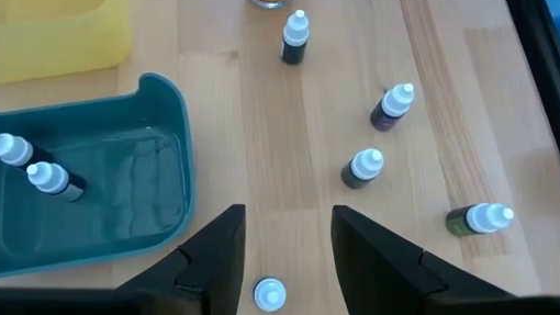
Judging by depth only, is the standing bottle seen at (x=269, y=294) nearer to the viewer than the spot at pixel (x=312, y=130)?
yes

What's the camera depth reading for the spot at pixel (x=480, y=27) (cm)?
31.0 cm from the camera.

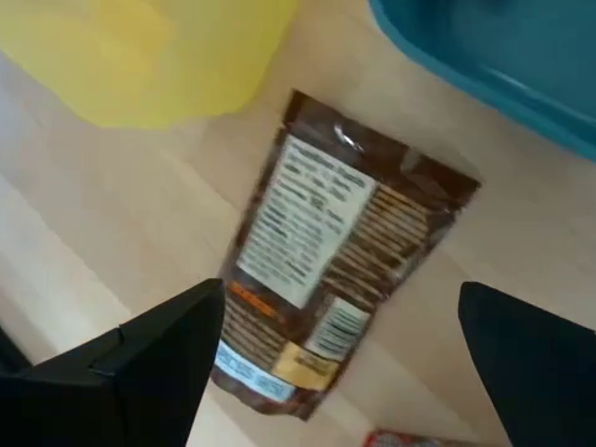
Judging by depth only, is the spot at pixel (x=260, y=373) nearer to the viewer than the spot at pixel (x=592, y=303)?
no

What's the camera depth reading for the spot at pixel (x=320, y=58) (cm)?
16.0 cm from the camera.

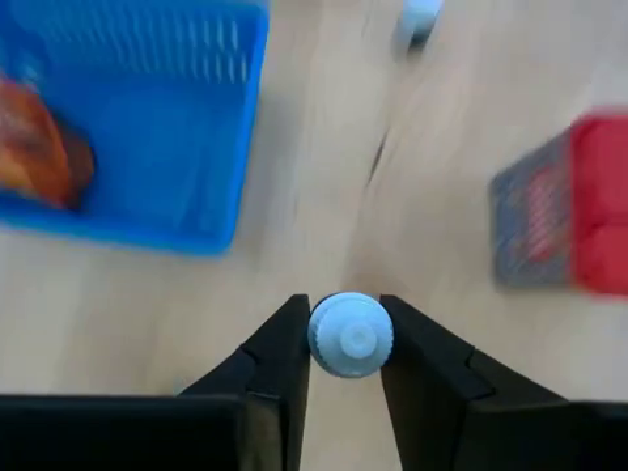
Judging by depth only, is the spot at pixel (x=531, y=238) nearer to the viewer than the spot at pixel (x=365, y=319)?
no

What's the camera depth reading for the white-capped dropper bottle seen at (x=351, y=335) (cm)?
8.0 cm from the camera.

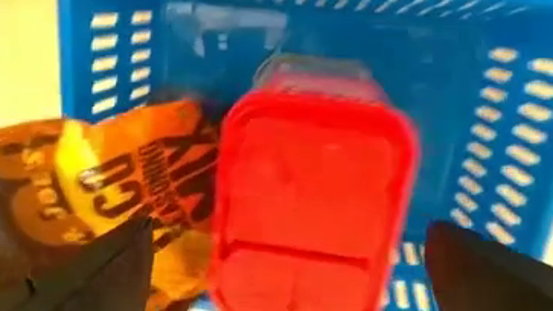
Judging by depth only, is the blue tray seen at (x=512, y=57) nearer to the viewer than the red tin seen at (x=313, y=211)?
no

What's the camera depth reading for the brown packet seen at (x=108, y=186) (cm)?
13.4 cm from the camera.

